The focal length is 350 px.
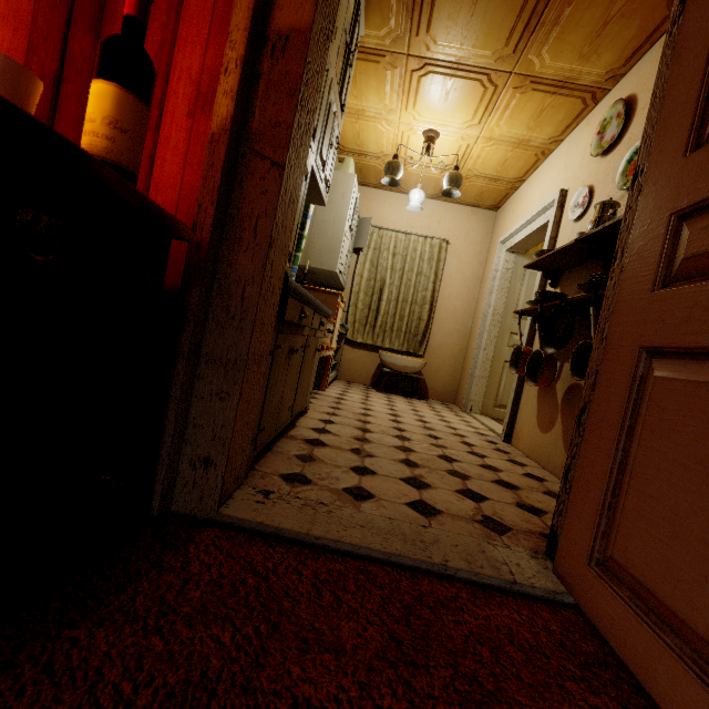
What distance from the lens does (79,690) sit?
0.56 m

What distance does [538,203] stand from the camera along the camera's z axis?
371 cm

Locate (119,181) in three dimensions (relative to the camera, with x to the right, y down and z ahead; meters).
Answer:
(-0.40, -0.30, 0.60)

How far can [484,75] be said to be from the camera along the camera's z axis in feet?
9.37

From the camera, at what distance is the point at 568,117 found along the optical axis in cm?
312

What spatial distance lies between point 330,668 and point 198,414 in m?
0.71

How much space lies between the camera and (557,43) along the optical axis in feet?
8.06

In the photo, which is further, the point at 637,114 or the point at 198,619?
the point at 637,114

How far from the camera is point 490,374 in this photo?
4.46 metres

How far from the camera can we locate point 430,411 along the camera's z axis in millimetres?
4125

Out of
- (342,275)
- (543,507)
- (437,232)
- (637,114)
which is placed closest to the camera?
(543,507)

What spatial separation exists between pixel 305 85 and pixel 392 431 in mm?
2228

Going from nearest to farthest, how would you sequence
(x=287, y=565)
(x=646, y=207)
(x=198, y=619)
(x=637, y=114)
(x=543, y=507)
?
(x=198, y=619) → (x=287, y=565) → (x=646, y=207) → (x=543, y=507) → (x=637, y=114)

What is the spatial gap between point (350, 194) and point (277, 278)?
3.23 metres

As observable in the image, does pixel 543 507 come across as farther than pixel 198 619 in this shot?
Yes

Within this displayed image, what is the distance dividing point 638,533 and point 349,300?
4760 millimetres

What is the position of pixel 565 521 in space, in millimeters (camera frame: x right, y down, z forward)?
(669, 528, 1123)

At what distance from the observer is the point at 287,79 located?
3.36 feet

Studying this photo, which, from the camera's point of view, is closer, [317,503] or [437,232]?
[317,503]

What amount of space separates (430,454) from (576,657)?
147cm

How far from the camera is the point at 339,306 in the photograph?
3.48 m

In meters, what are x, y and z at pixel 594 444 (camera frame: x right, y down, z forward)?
(0.72, 0.27, 1.06)

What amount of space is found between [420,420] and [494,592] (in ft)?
7.98
